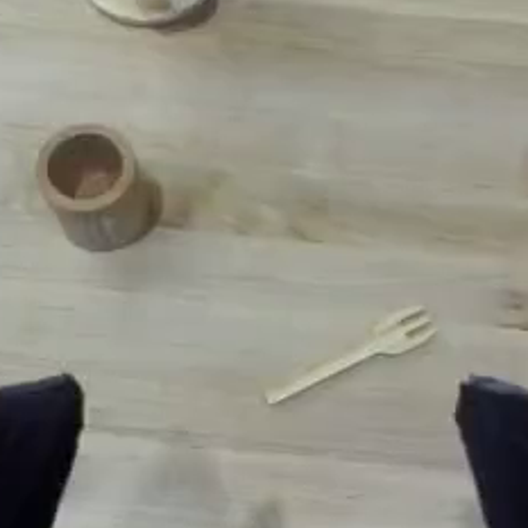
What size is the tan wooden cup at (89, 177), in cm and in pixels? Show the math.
Actual size ≈ 7.9 cm
Edges: (59, 131), (134, 243)
Size in pixels = √((134 - 59)² + (243 - 131)²) = 135 px
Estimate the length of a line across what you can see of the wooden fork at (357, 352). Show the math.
Actual size ≈ 11.2 cm
Edges: (265, 399), (429, 317)
Size in pixels = √((429 - 265)² + (399 - 317)²) = 183 px
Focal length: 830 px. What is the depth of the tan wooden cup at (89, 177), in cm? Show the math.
Depth = focal length × actual size / size in pixels = 830 × 7.9 / 135 = 48.6 cm
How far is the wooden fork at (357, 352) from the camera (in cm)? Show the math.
Depth = focal length × actual size / size in pixels = 830 × 11.2 / 183 = 50.8 cm
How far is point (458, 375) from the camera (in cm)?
49.6
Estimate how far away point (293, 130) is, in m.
0.551
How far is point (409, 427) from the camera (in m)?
0.487
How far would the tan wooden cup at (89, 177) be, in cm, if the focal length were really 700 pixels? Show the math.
Depth = focal length × actual size / size in pixels = 700 × 7.9 / 135 = 41.0 cm
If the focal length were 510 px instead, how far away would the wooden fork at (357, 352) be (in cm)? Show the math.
Depth = focal length × actual size / size in pixels = 510 × 11.2 / 183 = 31.2 cm
